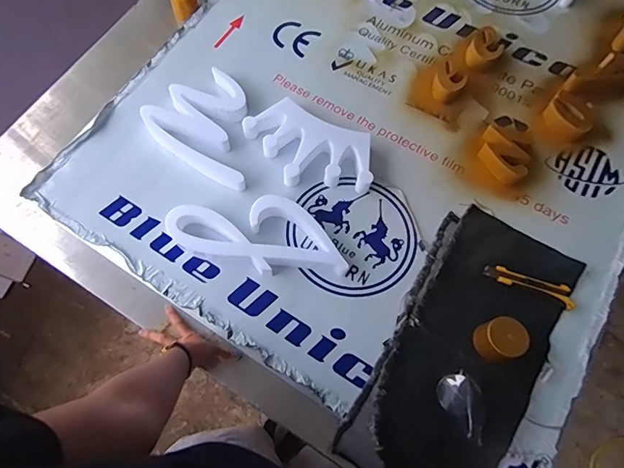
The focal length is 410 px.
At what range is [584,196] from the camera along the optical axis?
0.856 meters

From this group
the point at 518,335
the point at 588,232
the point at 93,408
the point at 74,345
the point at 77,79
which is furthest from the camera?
the point at 74,345

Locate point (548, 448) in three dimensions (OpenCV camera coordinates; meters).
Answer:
(0.363, 0.333, 0.669)

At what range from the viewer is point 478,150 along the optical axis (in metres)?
0.868

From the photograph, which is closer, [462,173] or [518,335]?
[518,335]

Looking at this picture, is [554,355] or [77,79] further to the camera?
[77,79]

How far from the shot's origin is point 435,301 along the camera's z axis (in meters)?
0.748

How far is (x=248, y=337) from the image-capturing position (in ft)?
2.318

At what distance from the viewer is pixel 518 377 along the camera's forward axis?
0.680m

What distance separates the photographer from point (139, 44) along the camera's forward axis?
96.5cm

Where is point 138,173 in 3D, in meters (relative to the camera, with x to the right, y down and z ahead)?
(-0.370, -0.129, 0.835)

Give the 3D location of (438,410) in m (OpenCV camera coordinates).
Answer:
(0.202, 0.284, 0.680)

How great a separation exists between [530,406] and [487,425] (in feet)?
0.269

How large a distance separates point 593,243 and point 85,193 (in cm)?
99.6

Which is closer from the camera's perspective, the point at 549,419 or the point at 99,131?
the point at 549,419

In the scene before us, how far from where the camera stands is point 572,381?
71.1cm

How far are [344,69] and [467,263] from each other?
0.511 m

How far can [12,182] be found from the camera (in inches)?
33.23

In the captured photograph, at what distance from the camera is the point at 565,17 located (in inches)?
40.91

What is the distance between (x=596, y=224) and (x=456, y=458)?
0.512 m

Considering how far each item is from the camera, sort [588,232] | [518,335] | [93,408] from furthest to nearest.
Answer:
[588,232]
[518,335]
[93,408]

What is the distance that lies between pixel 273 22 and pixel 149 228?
1.924 feet

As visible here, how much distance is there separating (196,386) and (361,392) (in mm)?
904
